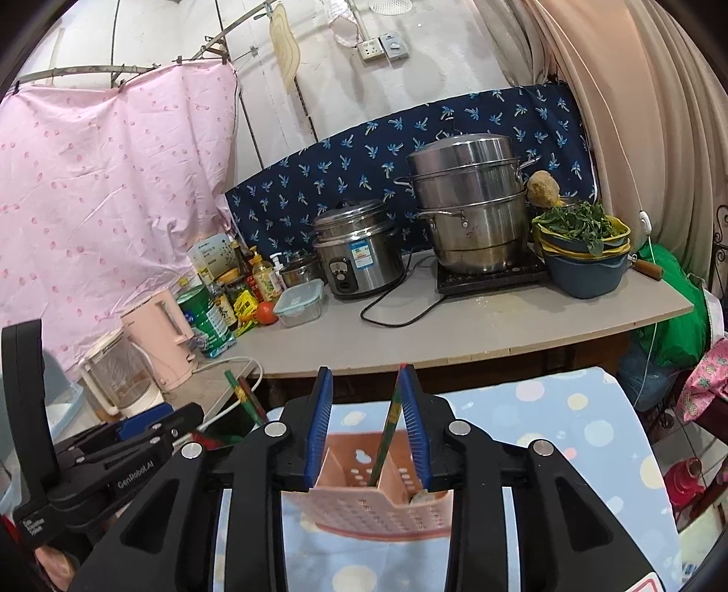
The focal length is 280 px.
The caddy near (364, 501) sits 204 mm from the camera.
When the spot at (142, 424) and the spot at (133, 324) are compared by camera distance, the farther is the spot at (133, 324).
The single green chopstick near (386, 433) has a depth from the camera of 211 mm.
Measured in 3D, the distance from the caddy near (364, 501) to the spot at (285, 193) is 1074 mm.
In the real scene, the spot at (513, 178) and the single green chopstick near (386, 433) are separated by 585 mm, point to point.
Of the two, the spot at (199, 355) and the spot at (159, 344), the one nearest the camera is the spot at (159, 344).
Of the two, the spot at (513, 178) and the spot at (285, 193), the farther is the spot at (285, 193).
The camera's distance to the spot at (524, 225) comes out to 586 mm.
